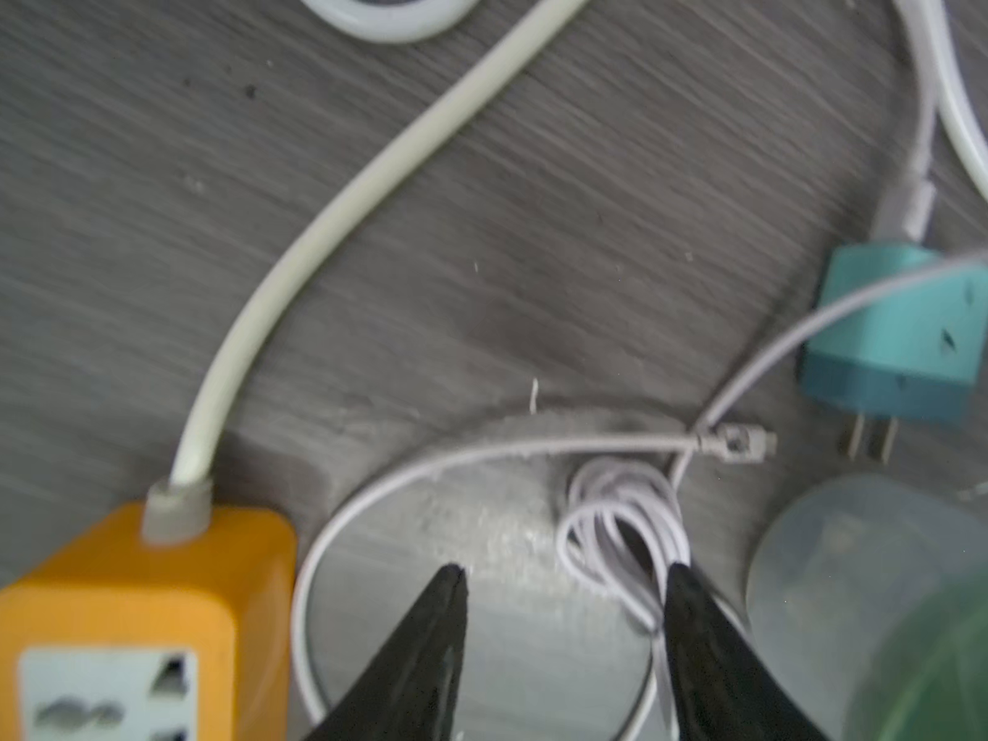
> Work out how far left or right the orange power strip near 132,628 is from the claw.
left by 8.8 cm
